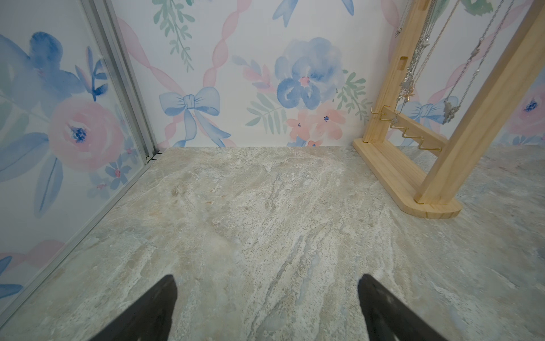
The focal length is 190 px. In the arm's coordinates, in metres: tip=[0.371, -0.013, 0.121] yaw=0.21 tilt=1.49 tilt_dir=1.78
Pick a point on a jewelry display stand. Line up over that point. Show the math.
Jewelry display stand: pixel (423, 193)
Where the gripper would land: below the picture
Gap right in the picture ≈ 0.228 m
Gap up in the picture ≈ 0.171 m
Picture right, in the arm's axes = (cos(yaw), sin(yaw)) = (cos(0.21), sin(0.21)) = (0.978, 0.208)
Picture up, in the arm's axes = (-sin(yaw), cos(yaw)) = (-0.208, 0.978)
Move = gap right × picture right + gap up × picture up = 0.228 × (0.978, 0.208) + 0.171 × (-0.208, 0.978) = (0.187, 0.215) m
Goal = tip + move = (0.371, -0.013) + (0.187, 0.215) = (0.558, 0.202) m
Distance to move = √(0.187² + 0.215²) = 0.285 m
Lined up to begin with (within 0.02 m)? 0.285 ≥ 0.02, so no
